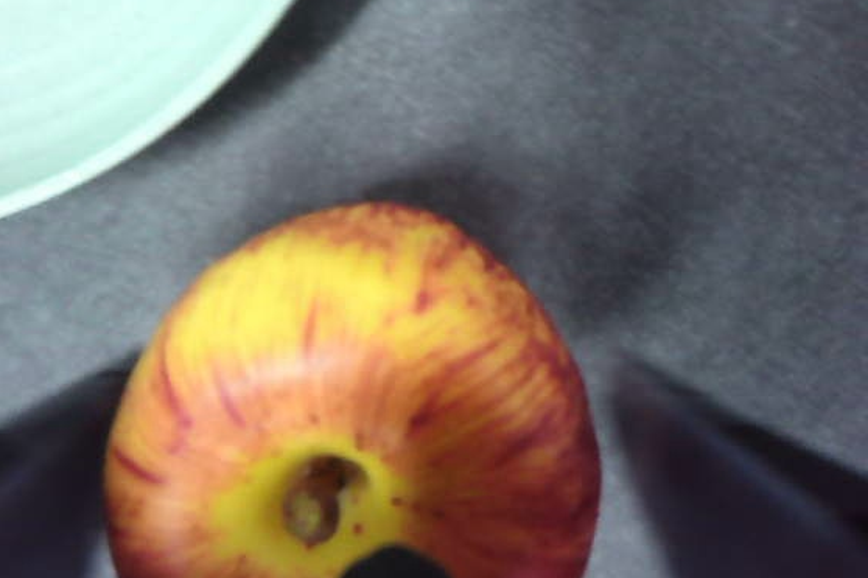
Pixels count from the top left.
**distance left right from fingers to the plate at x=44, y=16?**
It's 6.7 cm to the left.

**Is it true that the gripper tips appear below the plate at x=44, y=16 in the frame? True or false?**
True.

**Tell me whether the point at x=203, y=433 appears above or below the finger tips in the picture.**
The point at x=203, y=433 appears below the finger tips in the picture.

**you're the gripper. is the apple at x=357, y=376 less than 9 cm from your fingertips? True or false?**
True

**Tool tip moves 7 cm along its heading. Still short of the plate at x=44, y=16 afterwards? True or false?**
False

